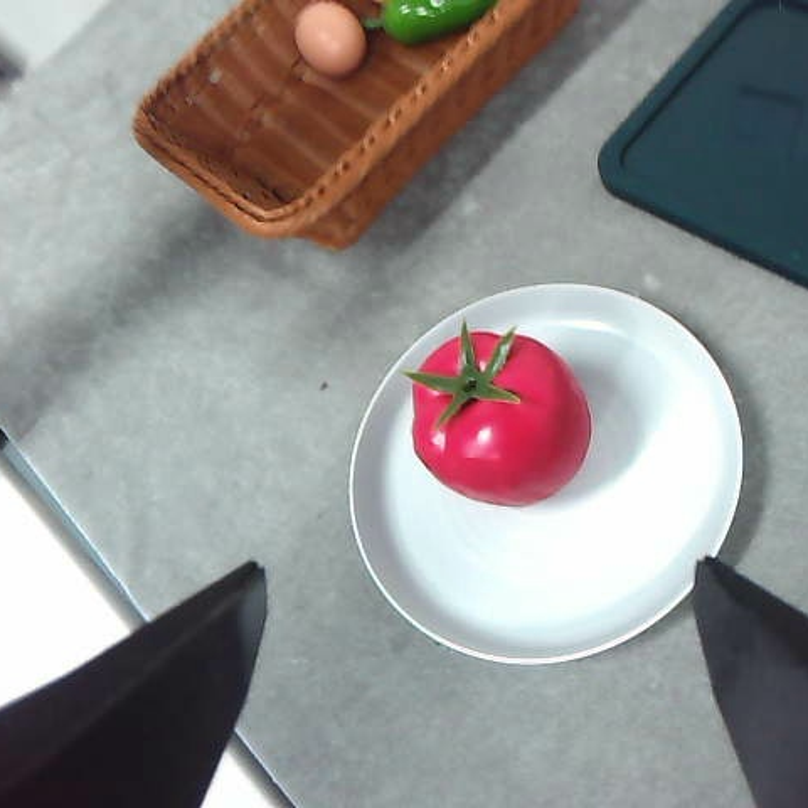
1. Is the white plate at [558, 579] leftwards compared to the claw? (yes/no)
no
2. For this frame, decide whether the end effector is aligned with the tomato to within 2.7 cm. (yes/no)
no
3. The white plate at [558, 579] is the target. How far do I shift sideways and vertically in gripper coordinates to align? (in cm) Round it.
right by 3, down by 13
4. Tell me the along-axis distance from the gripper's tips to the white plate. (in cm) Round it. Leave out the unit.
18
